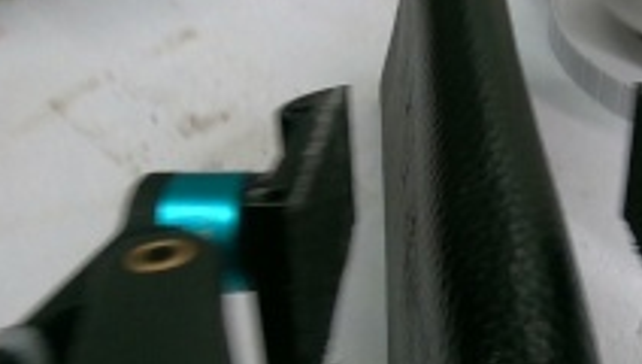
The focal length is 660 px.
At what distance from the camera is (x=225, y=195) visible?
0.290ft

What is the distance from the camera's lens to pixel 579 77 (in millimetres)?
252

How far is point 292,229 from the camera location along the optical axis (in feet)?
0.272

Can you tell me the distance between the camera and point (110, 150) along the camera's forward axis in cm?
28.7

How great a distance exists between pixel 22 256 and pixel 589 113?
0.213 metres

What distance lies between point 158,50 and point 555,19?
19.0 cm

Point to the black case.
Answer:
[464,189]

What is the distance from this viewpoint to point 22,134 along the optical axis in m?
0.308

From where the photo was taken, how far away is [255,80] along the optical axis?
0.997ft

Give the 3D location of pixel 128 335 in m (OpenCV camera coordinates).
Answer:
(-0.017, 0.014, 0.065)

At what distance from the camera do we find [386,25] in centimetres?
31.4

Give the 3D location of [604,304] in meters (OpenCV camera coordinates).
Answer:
(0.083, 0.036, 0.183)

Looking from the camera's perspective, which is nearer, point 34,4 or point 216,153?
point 216,153

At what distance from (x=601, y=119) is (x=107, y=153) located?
198 millimetres

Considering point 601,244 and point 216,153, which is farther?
point 216,153

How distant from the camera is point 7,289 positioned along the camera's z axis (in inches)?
9.54

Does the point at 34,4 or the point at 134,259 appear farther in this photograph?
the point at 34,4

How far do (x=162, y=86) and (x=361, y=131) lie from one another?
0.341 ft
